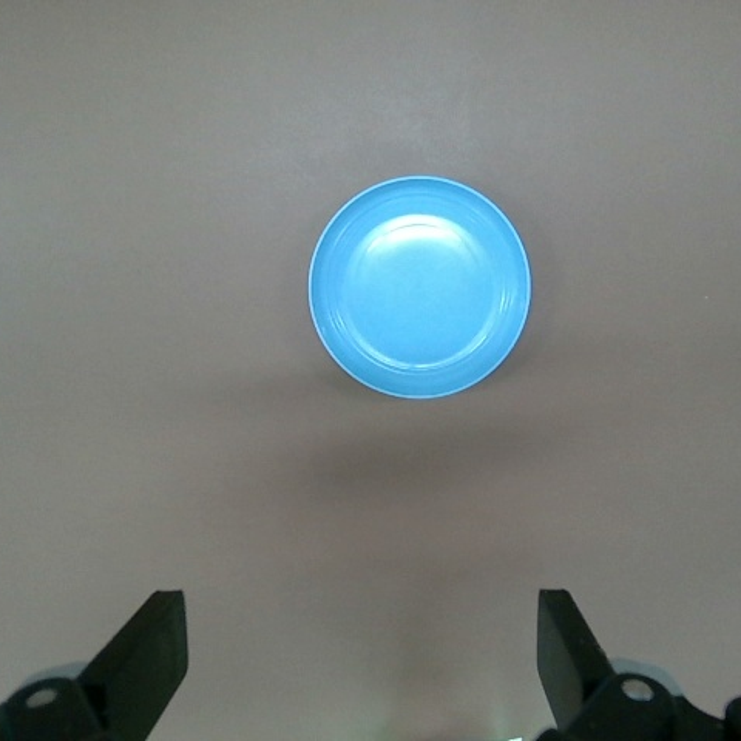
Input: Estimate the distance between the fingertips and the empty blue plate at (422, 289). Report lengths in mm. Answer in JSON.
Output: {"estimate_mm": 414}
